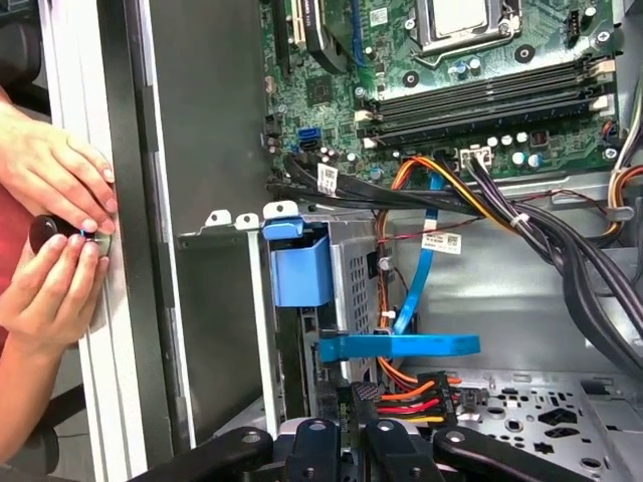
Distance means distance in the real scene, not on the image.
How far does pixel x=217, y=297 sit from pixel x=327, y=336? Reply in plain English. Taking depth into account, pixel x=327, y=336 and pixel x=217, y=297 are 0.101m apart.
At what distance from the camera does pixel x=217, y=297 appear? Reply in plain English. From the viewpoint of this photo, pixel x=217, y=297 is 0.257m away.
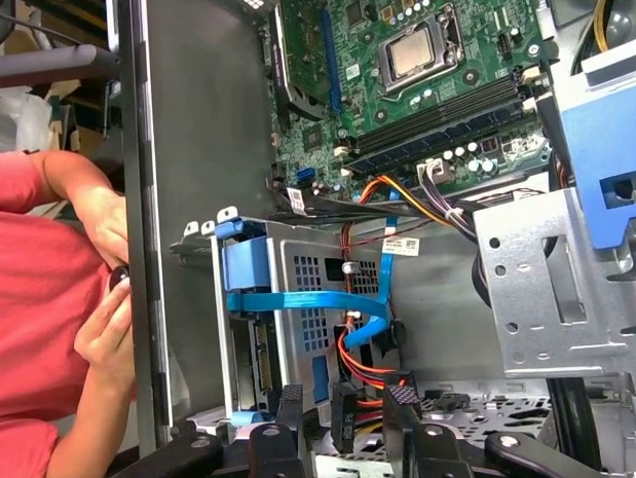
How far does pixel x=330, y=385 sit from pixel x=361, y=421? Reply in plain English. Taking depth into account, pixel x=361, y=421 and pixel x=330, y=385 are 0.081m apart.
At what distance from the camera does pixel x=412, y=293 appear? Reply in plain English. From the viewpoint of this photo, pixel x=412, y=293 is 0.336m away.
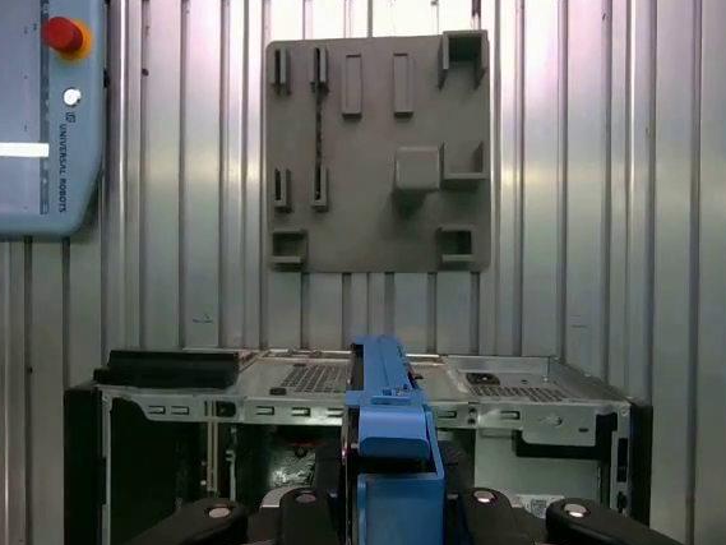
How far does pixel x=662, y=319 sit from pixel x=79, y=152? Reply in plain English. Taking depth into account, pixel x=79, y=152 and pixel x=662, y=319 are 0.552m apart.
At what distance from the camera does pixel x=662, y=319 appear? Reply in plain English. From the viewpoint of this photo, pixel x=662, y=319 is 0.464m away.
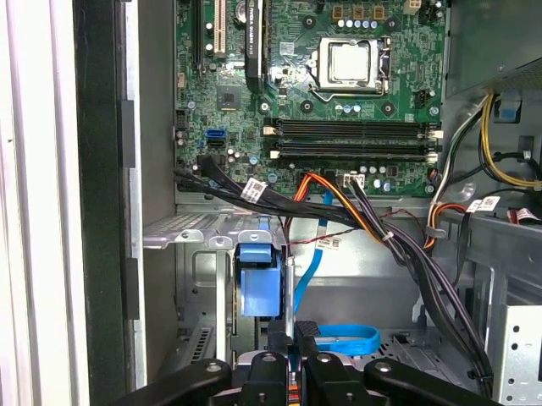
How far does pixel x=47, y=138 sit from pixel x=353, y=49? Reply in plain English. Taking depth into account, pixel x=353, y=49 and pixel x=47, y=138 are 0.305m apart.
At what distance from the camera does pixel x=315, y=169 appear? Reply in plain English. From the viewpoint of this photo, pixel x=315, y=169 is 0.309m away.
